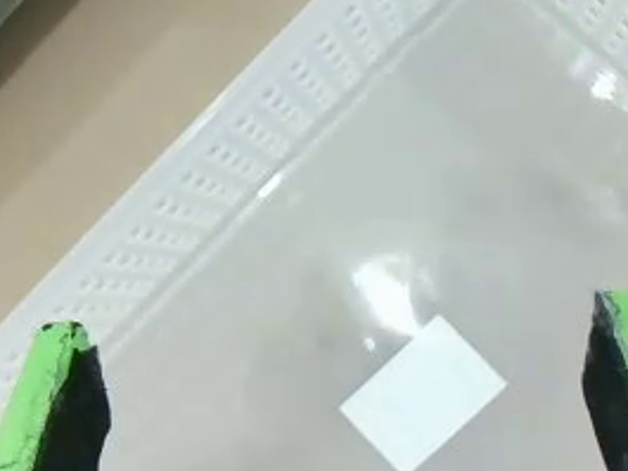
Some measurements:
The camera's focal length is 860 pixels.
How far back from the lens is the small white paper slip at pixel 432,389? 300 millimeters
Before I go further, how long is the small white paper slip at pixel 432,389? 52 millimeters
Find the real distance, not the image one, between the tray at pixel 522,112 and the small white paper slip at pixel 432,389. 106 millimeters
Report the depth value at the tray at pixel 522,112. 308 millimeters
